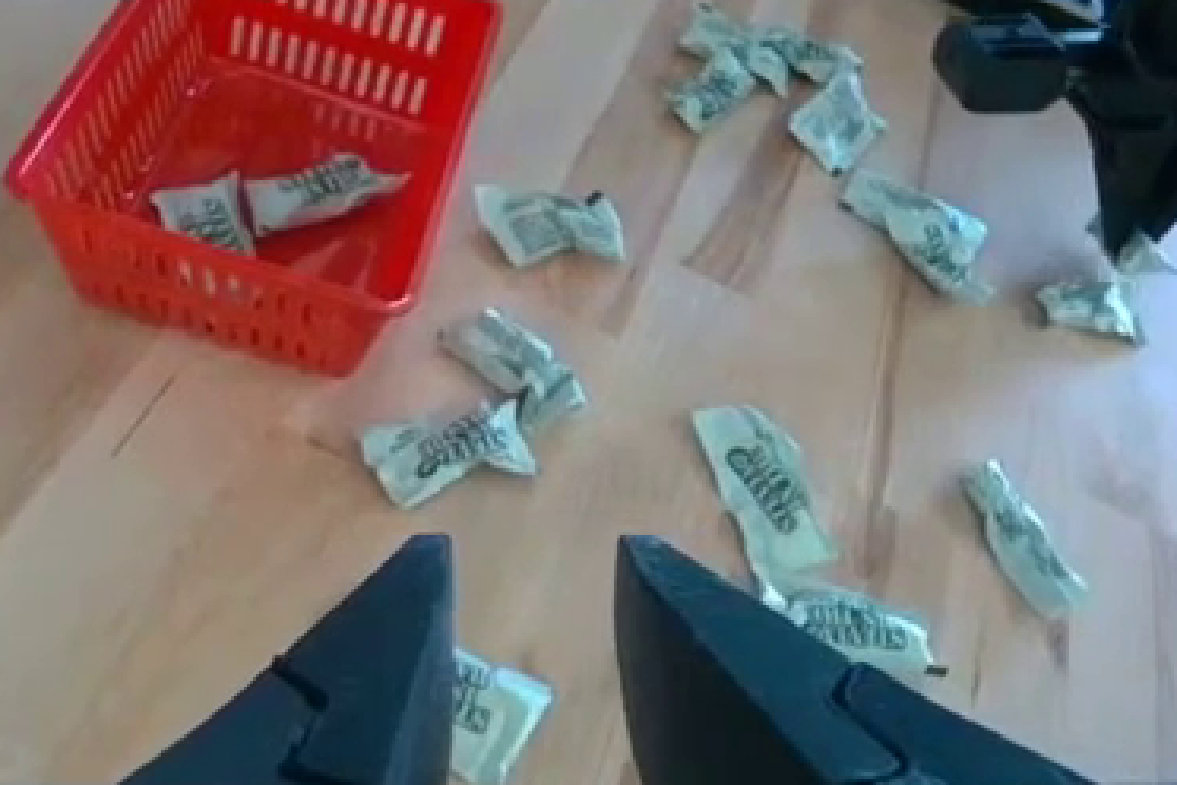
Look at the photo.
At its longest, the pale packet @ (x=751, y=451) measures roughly 0.06 m.
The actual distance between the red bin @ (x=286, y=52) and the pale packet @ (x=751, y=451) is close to 0.22 m.
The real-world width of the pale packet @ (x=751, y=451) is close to 0.03 m.
